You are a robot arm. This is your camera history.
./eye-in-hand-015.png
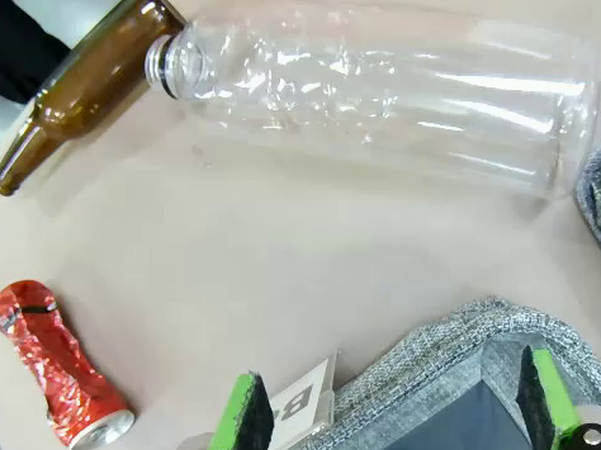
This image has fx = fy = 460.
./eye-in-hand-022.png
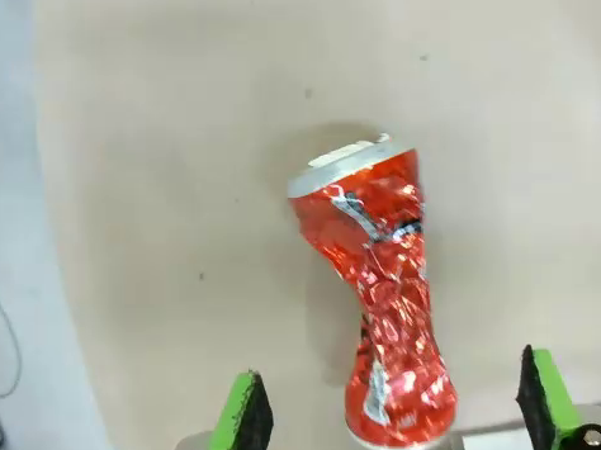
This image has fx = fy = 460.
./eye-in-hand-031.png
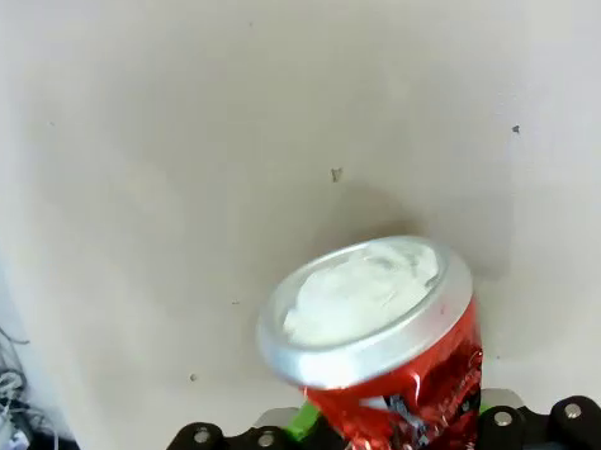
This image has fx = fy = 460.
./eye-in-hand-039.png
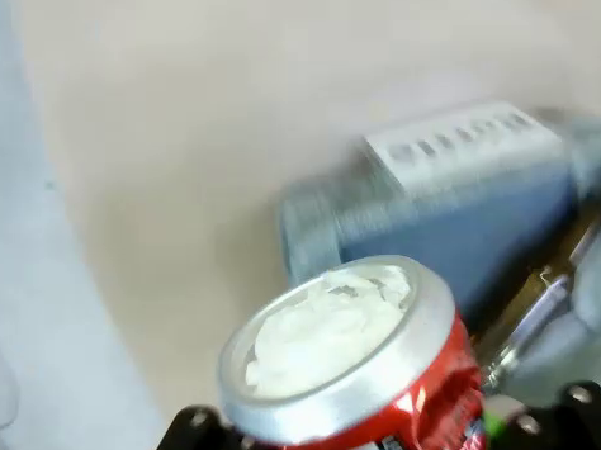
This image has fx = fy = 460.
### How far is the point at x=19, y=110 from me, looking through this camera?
1.04 meters

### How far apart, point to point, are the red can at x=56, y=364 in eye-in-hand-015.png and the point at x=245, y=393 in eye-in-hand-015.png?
0.20 meters

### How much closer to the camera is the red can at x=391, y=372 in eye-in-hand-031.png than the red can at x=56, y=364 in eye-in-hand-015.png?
0.16 meters

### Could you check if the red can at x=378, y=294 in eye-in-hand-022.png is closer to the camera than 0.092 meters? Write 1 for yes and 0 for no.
0

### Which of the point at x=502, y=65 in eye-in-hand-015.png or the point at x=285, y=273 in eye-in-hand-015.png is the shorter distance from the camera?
the point at x=502, y=65 in eye-in-hand-015.png

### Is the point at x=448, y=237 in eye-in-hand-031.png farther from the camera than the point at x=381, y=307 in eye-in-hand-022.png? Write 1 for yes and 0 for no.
0

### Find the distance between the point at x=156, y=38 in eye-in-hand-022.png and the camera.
0.18 meters

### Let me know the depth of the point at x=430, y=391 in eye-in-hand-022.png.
0.17 meters

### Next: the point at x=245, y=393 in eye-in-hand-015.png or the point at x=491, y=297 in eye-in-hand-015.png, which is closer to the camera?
the point at x=245, y=393 in eye-in-hand-015.png

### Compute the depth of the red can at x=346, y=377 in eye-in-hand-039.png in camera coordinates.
0.08 meters

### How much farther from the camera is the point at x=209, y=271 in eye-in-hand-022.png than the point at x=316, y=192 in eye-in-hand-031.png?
0.08 meters

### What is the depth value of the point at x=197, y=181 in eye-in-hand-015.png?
0.29 meters

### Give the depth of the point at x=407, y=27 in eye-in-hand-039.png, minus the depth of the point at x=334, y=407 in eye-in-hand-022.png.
0.06 meters

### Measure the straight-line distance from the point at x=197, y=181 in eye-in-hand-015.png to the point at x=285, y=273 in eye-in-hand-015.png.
0.08 meters

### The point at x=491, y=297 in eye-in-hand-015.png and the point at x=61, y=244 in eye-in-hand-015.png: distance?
0.30 meters

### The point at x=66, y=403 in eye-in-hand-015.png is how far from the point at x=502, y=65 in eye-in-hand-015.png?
0.31 meters

